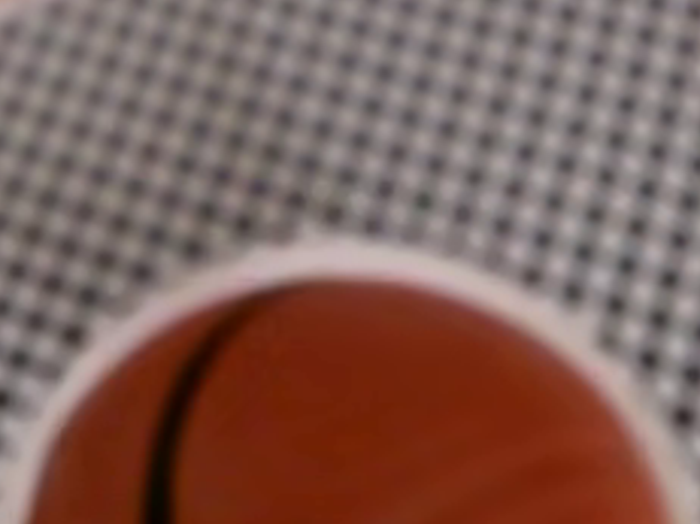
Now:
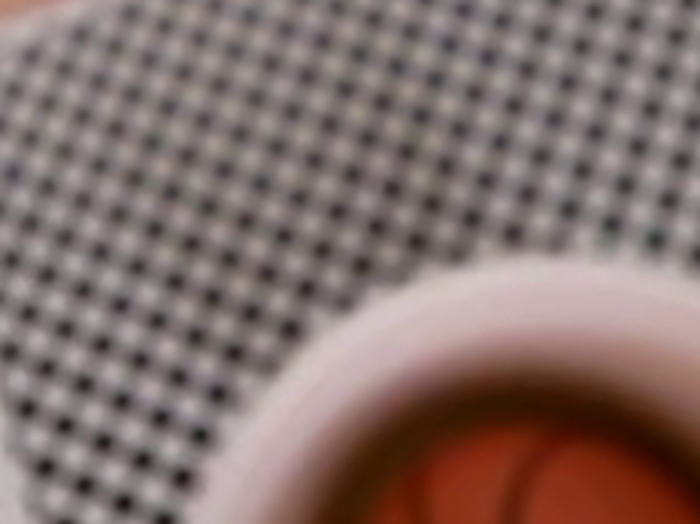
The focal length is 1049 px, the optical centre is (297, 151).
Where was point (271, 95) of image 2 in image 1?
[143, 103]
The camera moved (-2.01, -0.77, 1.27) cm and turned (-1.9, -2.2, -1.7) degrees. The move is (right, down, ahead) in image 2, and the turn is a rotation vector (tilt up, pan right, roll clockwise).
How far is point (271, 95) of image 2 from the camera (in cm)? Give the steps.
In image 1: (143, 103)
Lens distortion: small
Without the rotation = (143, 103) rotated by (1.9, 2.2, 1.7) degrees = (186, 64)
Shift in x = 186 − 271 = -85 px
Pixels from centre = 186 − 297 = -111 px
Depth = (focal length × move right − pixels from centre × move ahead) ÷ shift = (1049 × (-2.01) − (-111) × 1.27) ÷ (-85) = (-2108.49 − (-140.97)) ÷ (-85) = -1967.52 ÷ (-85) = 23.1 cm
